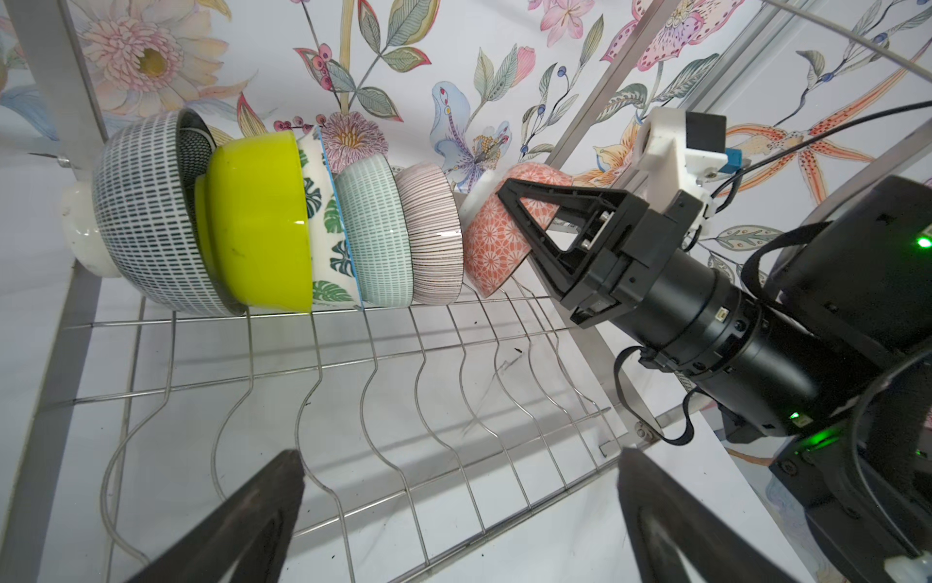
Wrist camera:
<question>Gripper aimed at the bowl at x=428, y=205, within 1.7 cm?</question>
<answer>Nope</answer>
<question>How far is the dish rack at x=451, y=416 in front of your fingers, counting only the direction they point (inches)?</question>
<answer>About 5.6 in</answer>
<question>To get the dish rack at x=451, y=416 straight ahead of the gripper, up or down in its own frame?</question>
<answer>Down</answer>
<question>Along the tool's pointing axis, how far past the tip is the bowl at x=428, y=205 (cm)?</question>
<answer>About 16.6 cm</answer>
